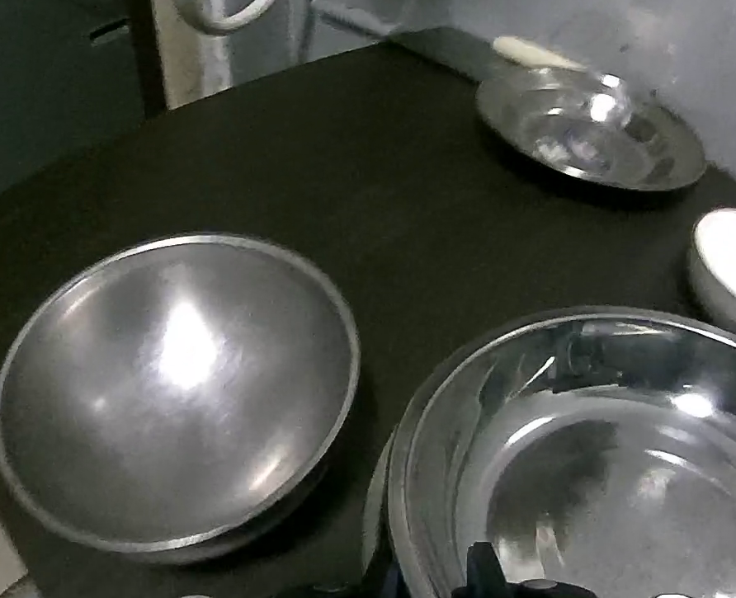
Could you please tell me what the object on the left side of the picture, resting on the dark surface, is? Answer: It is a round metal bowl.
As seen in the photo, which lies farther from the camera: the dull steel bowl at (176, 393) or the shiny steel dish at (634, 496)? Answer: dull steel bowl
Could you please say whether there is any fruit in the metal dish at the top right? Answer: No, there isn't.
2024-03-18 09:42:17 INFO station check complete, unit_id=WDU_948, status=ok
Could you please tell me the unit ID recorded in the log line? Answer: WDU_948
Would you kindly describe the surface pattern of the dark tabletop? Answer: Plain and dark, without a bold pattern
